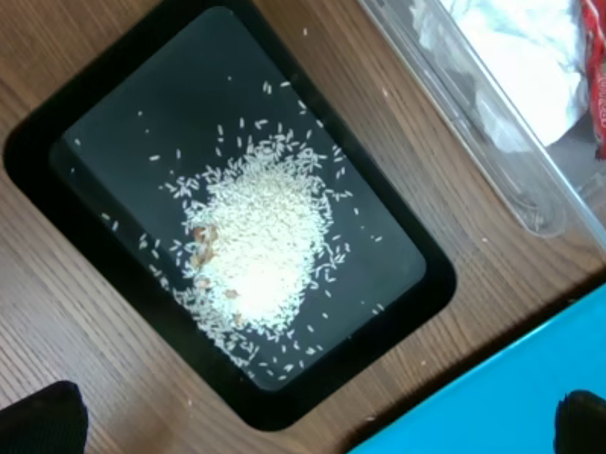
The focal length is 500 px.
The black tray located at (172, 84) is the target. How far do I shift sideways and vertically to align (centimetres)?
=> Left: 10.6 centimetres and up: 1.7 centimetres.
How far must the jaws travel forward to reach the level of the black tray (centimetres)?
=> Around 28.2 centimetres.
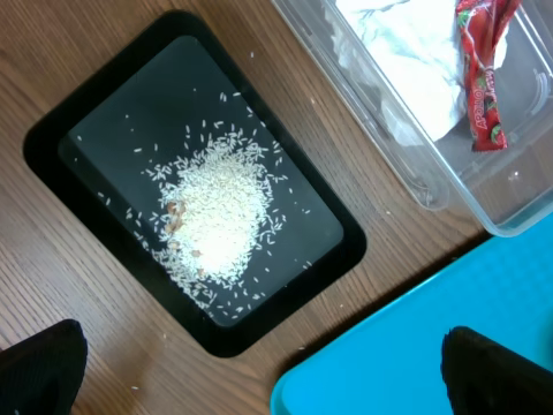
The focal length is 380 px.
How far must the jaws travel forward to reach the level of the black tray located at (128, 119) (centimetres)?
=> Around 27.5 centimetres.
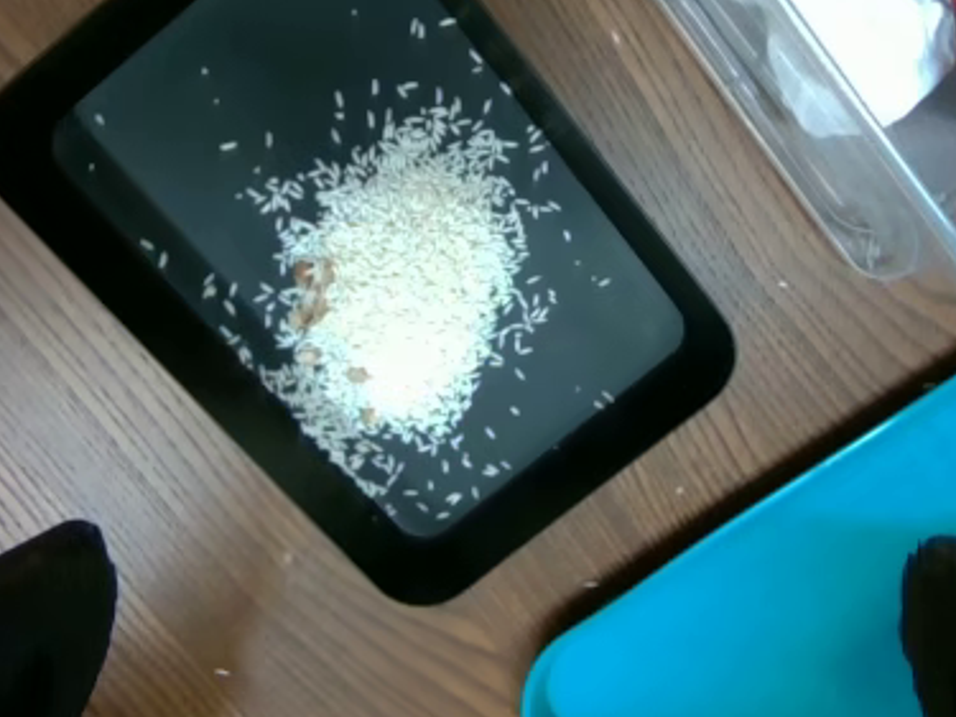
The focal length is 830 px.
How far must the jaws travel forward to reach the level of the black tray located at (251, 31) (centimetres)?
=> Around 27.9 centimetres.
